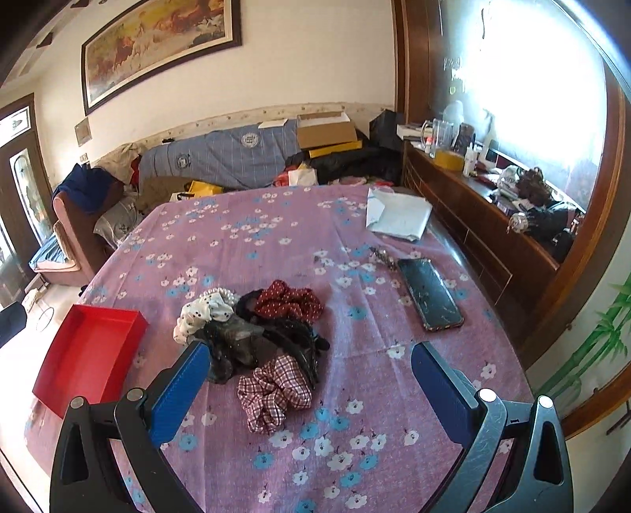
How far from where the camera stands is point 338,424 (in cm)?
23.7

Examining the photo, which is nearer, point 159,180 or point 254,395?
point 254,395

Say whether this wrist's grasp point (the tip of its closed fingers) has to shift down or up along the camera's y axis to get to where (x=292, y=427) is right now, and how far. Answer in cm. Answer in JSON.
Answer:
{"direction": "down", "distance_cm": 14.1}

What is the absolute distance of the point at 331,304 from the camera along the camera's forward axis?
0.37m

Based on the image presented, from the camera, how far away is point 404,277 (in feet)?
1.32

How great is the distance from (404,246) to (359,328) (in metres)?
0.23

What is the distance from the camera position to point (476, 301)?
0.35m

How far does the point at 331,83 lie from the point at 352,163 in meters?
0.81

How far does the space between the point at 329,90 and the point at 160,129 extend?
151.3cm

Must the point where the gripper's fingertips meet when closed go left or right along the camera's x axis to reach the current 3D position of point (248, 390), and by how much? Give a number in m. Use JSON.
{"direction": "left", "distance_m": 0.073}

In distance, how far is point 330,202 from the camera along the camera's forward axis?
63.6cm

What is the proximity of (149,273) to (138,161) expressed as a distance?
1.92m

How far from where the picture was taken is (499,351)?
27.0 centimetres

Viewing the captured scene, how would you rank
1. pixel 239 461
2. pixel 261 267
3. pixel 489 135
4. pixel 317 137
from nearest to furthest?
1. pixel 239 461
2. pixel 261 267
3. pixel 489 135
4. pixel 317 137

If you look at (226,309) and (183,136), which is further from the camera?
(183,136)

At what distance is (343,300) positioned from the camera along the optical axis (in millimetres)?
373

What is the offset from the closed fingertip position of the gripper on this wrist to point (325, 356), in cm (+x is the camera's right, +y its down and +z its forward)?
(1.8, 7.3, 17.6)

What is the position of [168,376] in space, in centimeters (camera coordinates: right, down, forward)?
(-5.4, 3.9, 7.4)

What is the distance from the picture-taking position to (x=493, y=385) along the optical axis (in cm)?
23.7

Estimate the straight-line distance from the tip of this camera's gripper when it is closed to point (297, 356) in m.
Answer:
0.16

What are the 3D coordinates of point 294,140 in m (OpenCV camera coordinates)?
(-0.116, -0.895, 1.469)

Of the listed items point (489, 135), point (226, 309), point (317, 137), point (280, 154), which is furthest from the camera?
point (280, 154)

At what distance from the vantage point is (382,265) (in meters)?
0.44

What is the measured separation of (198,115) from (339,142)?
4.224 ft

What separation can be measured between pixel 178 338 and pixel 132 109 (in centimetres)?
248.6

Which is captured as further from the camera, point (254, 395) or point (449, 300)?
point (449, 300)

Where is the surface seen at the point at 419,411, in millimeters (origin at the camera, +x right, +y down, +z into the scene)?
(129, 167, 236)
